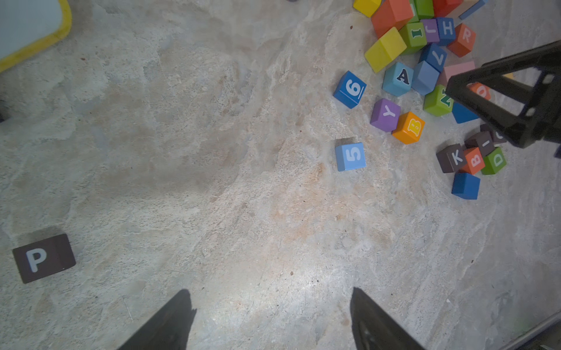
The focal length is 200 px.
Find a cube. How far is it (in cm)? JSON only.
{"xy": [349, 153], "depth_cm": 23.6}
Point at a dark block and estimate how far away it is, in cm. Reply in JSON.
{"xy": [45, 257], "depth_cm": 16.4}
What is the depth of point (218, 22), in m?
0.22
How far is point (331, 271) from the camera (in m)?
0.24
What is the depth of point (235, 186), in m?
0.22
